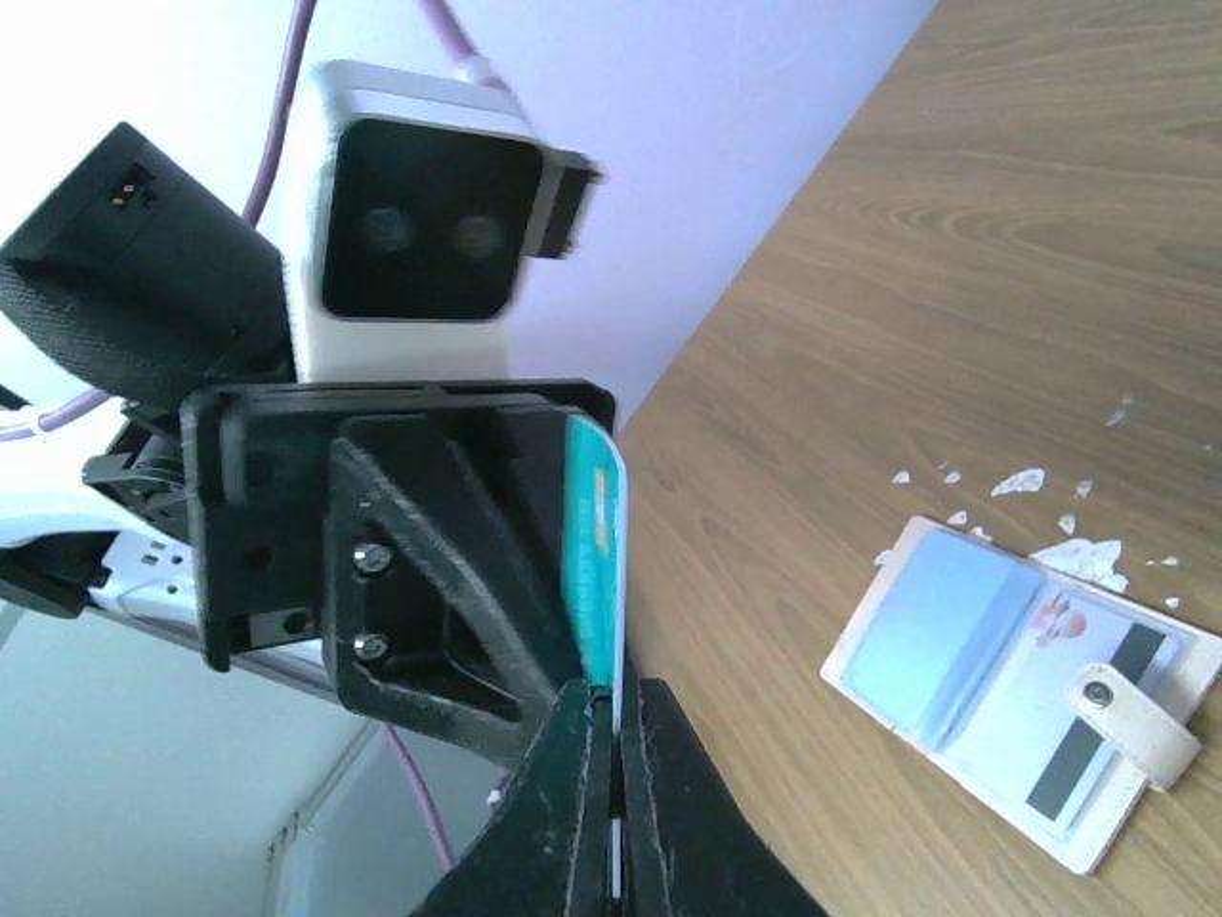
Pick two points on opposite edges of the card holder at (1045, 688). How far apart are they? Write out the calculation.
True size ~ 16.5 cm
Edge pixels: (871, 588), (1178, 774)
Size in pixels = sqrt((1178 - 871)**2 + (774 - 588)**2) = 359 px
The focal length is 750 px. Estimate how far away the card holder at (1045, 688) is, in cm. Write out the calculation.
Depth = focal length * true size / size in pixels = 750 * 16.5 / 359 = 34.5 cm
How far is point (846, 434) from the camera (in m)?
0.50
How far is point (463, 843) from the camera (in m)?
0.61
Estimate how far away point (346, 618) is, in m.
0.15
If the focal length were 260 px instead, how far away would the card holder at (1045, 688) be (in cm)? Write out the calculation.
Depth = focal length * true size / size in pixels = 260 * 16.5 / 359 = 11.9 cm
